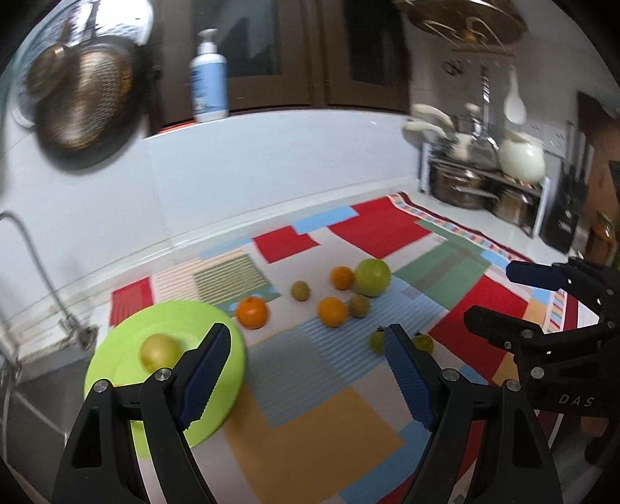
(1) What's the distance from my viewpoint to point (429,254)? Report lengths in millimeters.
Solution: About 394 millimeters.
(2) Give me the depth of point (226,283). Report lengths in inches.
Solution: About 14.0 inches.
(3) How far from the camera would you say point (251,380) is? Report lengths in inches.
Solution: About 8.3 inches.
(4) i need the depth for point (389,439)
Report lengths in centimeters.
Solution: About 14.9 centimeters.
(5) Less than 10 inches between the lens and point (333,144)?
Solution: No.
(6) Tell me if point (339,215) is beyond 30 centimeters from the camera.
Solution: Yes.
